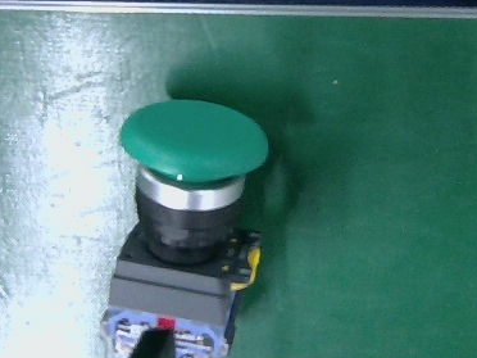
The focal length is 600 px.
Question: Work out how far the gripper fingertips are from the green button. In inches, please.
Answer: 2.2 inches.

